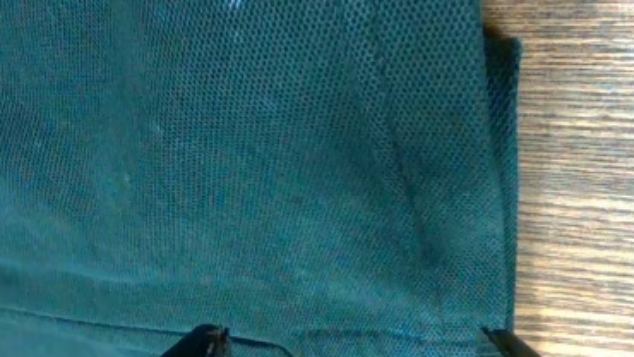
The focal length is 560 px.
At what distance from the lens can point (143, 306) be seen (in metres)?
0.158

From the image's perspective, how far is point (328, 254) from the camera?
115mm

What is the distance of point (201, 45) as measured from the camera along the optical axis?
9.2cm

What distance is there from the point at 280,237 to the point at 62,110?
51mm

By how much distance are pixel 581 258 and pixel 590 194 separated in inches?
0.65

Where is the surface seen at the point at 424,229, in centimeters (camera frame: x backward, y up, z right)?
(-10.2, -0.9, 2.0)

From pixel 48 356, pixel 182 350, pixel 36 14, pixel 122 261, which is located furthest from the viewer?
pixel 48 356

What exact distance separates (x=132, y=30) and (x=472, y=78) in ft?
0.191

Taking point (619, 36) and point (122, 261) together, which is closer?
point (619, 36)

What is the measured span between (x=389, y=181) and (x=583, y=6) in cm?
4.3

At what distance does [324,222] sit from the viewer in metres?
0.109

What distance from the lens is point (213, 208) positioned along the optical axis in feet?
0.378

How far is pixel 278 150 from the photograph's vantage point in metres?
0.100

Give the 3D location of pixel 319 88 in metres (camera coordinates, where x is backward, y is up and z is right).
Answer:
(-0.088, 0.014, 0.001)

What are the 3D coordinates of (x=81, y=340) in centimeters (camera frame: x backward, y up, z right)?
(-18.6, -5.2, -7.5)

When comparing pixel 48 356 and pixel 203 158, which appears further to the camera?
pixel 48 356

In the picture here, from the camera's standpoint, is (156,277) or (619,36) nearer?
(619,36)

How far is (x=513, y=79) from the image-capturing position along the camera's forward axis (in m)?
0.087

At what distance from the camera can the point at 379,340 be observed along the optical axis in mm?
130

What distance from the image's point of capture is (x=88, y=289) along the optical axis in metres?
0.161

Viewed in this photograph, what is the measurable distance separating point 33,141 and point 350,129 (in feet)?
0.244

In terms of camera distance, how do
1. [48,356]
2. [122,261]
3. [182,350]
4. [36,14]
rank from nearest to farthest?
1. [182,350]
2. [36,14]
3. [122,261]
4. [48,356]

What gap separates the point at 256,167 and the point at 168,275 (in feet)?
0.161
